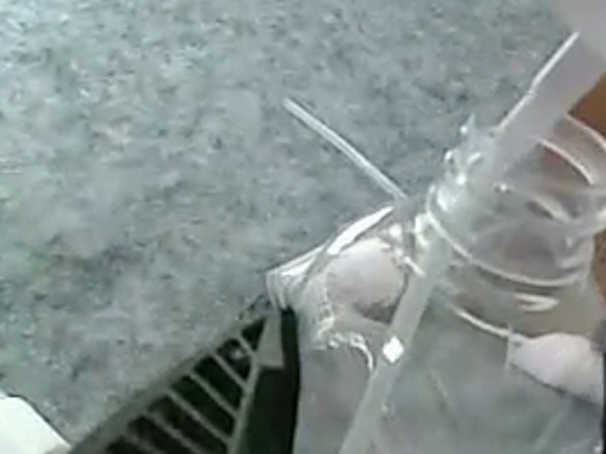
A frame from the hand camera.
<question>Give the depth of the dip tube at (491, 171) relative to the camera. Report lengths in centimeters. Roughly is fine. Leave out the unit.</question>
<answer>11</answer>
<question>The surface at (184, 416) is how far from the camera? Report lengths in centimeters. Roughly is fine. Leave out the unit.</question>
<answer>11</answer>
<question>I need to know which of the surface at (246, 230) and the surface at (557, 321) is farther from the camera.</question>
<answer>surface at (246, 230)</answer>
